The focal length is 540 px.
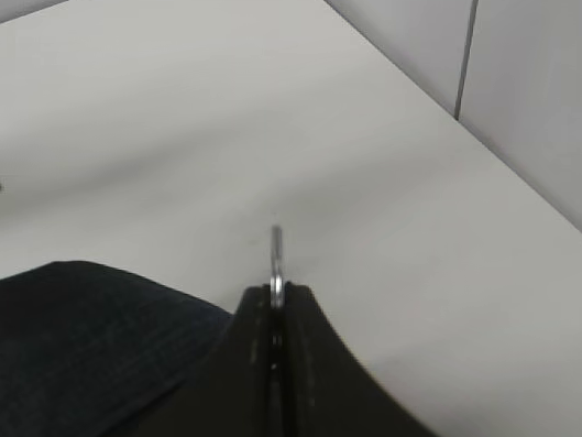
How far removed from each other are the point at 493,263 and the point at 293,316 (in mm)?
273

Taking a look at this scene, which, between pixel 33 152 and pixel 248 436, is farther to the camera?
pixel 33 152

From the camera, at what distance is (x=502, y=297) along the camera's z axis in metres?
0.33

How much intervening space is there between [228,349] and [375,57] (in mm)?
451

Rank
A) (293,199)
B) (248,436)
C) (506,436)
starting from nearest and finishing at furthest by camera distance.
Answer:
(248,436)
(506,436)
(293,199)

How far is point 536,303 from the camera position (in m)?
0.32

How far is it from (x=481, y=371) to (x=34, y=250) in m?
0.31

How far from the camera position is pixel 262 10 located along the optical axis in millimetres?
576

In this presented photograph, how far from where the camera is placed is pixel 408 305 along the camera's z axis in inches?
12.98

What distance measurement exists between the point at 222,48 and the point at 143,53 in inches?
3.26

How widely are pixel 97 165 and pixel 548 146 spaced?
340 mm

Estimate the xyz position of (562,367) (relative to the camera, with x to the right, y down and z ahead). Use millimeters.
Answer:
(146, 80, 296)

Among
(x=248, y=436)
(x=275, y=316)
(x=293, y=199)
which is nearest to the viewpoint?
(x=248, y=436)

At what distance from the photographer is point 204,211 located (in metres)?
0.40

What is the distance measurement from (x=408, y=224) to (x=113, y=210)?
21.9 cm

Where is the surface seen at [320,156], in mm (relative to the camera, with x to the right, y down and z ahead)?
(23, -48, 422)

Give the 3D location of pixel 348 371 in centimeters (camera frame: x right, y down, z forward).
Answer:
(0.9, 2.3, 8.4)

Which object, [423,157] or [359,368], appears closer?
[359,368]

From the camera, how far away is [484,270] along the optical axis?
0.34 meters

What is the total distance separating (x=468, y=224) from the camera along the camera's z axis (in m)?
0.36

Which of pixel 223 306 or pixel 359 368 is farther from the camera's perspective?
pixel 223 306

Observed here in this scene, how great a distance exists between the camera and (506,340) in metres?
0.31

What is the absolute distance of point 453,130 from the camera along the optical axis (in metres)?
0.42
